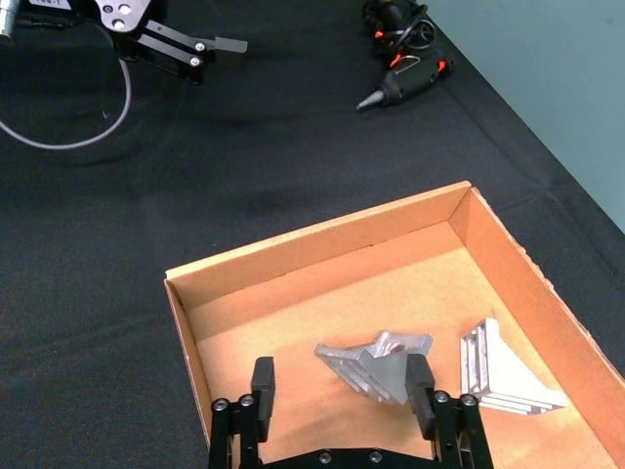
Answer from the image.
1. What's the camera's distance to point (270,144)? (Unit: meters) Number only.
0.31
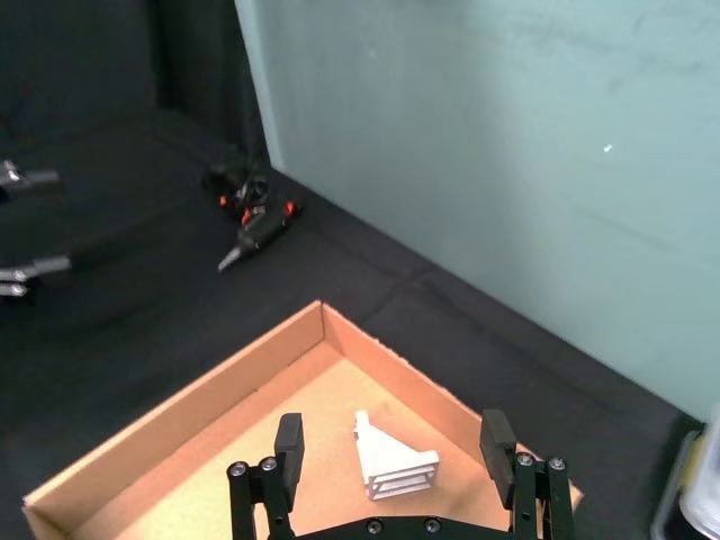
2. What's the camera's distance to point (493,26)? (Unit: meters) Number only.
0.56
